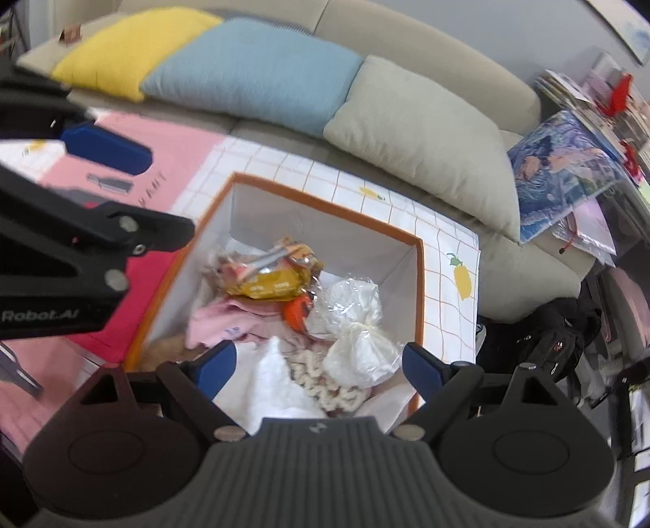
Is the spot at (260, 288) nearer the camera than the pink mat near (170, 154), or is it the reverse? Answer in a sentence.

The spot at (260, 288) is nearer the lens.

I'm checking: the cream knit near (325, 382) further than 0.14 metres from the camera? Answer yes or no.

Yes.

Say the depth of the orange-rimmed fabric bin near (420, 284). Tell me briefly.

Estimated at 0.285 metres.

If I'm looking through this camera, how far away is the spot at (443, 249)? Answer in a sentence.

The camera is 0.498 metres from the spot at (443, 249).

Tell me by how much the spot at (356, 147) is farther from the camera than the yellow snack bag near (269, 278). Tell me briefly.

Roughly 0.208 metres farther from the camera.

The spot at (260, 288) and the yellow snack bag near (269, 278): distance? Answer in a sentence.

The distance is about 0.014 metres.

